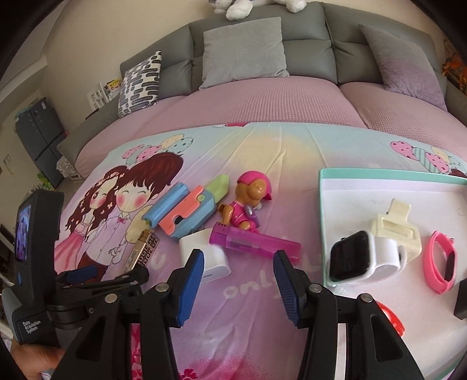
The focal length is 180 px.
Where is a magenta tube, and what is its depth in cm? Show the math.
Position in the image: (253, 242)
Edge pixels: (211, 232), (299, 254)
Size in pixels = √((299 - 211)² + (254 - 232)²) = 91 px
True size ≈ 7.9 cm
Depth = focal length × true size / size in pixels = 180 × 7.9 / 91 = 15.6 cm
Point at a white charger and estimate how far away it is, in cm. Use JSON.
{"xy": [212, 259], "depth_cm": 14.8}
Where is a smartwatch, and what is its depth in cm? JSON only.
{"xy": [365, 257], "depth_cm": 8.6}
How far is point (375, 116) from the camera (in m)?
0.317
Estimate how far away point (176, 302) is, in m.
0.067
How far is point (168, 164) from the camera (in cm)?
29.8
